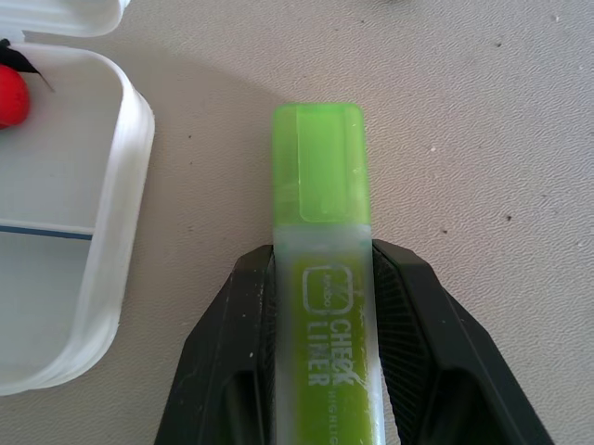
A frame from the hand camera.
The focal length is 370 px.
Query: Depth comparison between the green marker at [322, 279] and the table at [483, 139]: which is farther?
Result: The table is further away.
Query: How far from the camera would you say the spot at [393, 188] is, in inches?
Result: About 4.3 in.
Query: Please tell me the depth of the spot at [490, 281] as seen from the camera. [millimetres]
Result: About 102 mm.
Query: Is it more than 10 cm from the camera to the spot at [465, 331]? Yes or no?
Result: No
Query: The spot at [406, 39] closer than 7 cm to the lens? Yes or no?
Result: No
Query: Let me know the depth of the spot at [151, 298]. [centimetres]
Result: It's about 9.9 cm away.
